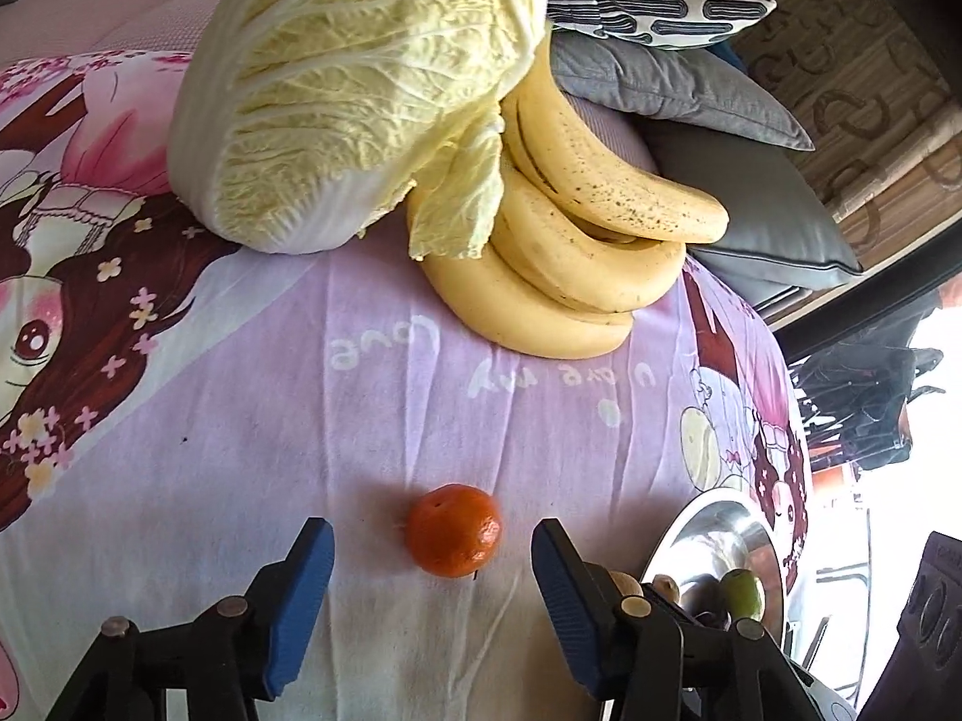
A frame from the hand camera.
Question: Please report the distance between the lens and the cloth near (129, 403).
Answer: 13.0cm

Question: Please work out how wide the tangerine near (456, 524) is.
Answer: 3.6cm

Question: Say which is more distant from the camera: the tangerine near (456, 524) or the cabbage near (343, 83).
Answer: the tangerine

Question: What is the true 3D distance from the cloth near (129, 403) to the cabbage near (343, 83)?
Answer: 13.4cm

